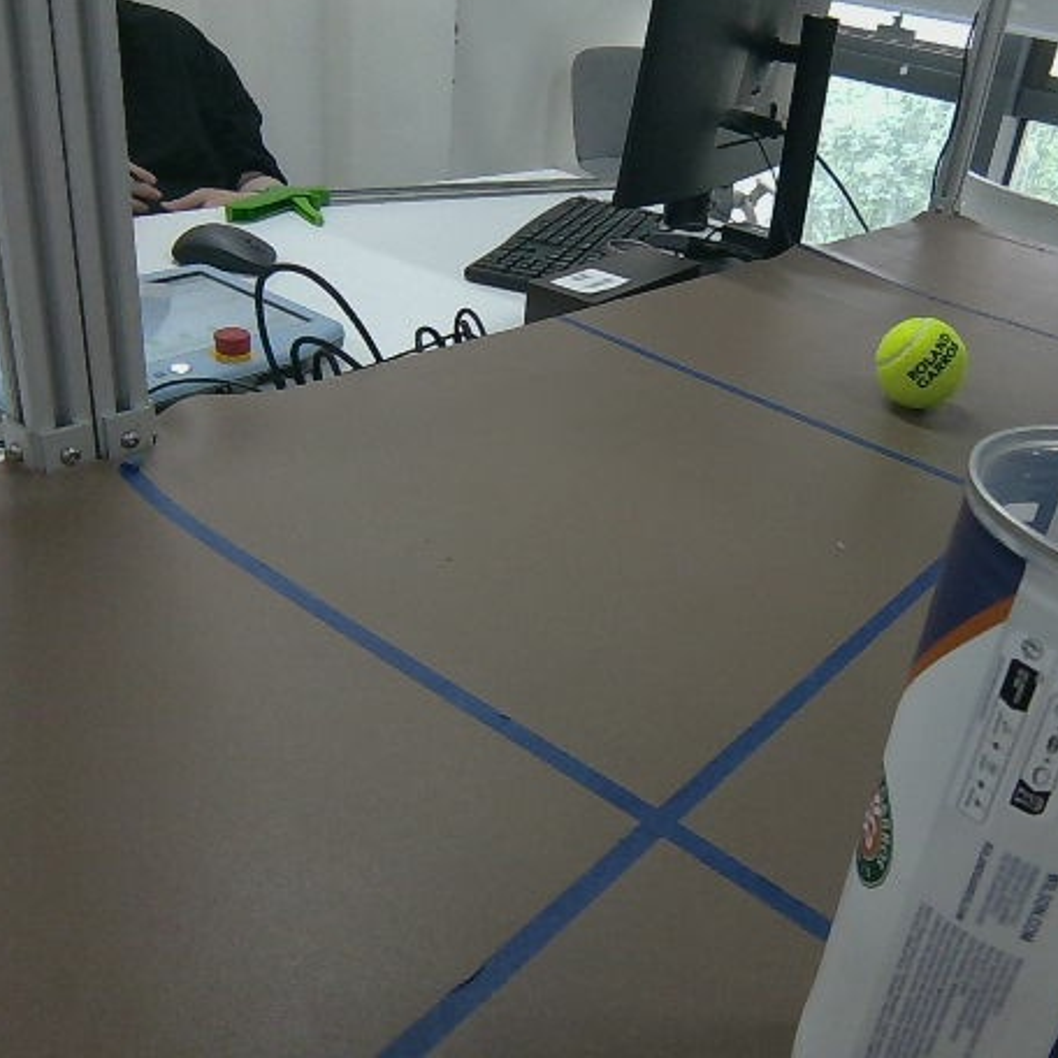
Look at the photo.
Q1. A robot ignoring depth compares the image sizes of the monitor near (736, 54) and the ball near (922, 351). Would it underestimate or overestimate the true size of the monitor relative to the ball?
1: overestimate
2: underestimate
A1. 2

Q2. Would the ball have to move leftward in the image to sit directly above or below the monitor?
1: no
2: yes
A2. 2

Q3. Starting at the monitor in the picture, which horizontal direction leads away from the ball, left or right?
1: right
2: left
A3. 2

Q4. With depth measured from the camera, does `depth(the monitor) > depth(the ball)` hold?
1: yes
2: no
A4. 1

